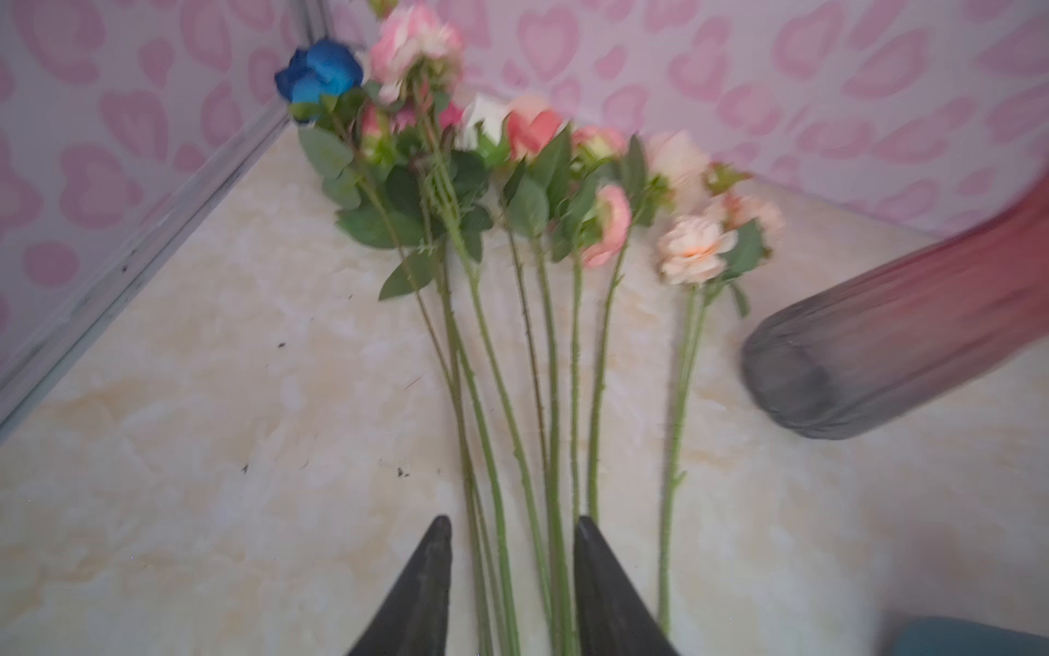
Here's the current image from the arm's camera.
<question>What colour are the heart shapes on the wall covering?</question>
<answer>Pink</answer>
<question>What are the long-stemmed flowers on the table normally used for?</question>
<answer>They're normally used for decoration, such as in a vase or bouquet.</answer>
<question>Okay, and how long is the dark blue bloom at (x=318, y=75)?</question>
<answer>approx. 7.3 centimetres</answer>
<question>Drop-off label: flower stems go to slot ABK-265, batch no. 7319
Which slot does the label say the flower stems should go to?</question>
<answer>The flower stems should go to slot ABK-265.</answer>
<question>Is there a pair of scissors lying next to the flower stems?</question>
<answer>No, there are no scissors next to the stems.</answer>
